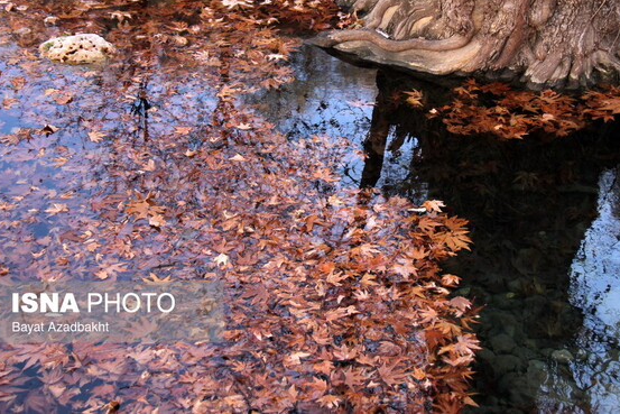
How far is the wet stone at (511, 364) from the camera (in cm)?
361.7
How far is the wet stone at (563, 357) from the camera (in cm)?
365.4
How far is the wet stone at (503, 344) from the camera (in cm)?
375.6
